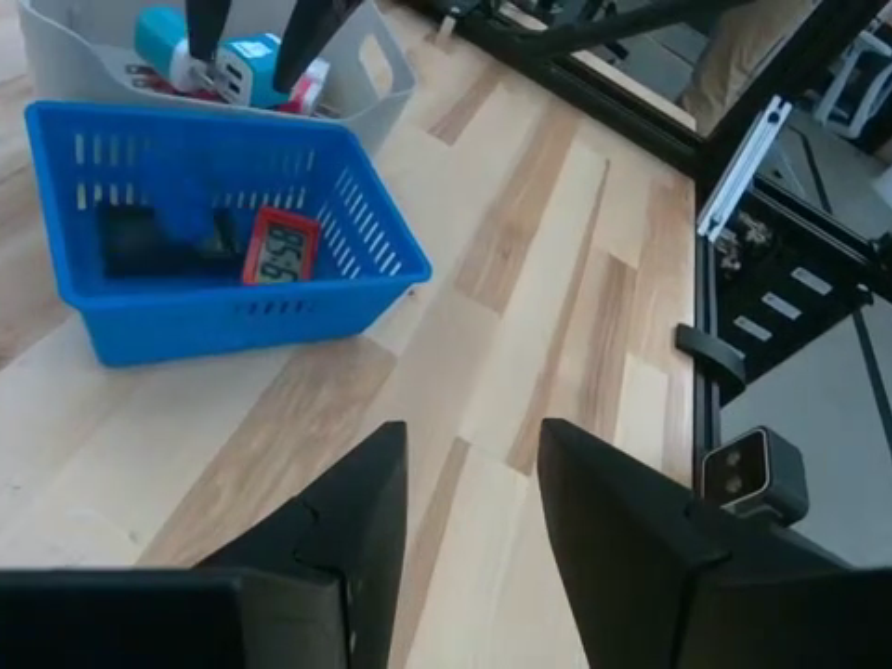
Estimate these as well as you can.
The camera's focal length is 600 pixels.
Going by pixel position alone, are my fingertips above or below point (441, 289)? Below.
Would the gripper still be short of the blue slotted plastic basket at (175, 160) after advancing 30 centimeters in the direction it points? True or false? False.
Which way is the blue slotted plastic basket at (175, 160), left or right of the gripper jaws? left
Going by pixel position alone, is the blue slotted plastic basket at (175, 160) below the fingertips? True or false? False.
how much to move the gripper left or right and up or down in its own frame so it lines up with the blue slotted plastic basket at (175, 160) 13.3 centimeters to the left, 3.8 centimeters up.
